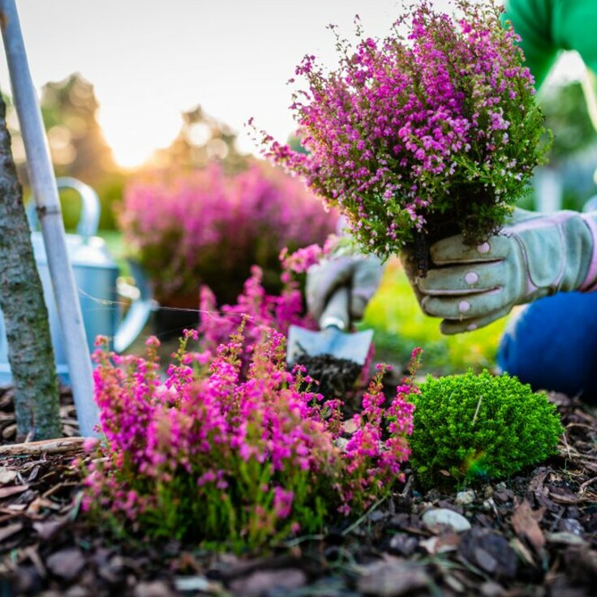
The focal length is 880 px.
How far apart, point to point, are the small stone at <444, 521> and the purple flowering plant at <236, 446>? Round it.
About 16 centimeters.
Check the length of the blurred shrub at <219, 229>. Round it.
About 37 centimeters.
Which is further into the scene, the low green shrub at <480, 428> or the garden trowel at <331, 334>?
The garden trowel.
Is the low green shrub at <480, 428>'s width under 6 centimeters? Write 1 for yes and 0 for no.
0
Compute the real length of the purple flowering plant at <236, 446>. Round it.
About 23 centimeters.
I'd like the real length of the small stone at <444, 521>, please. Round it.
About 3 centimeters.
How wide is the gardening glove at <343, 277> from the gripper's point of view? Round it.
About 9 centimeters.
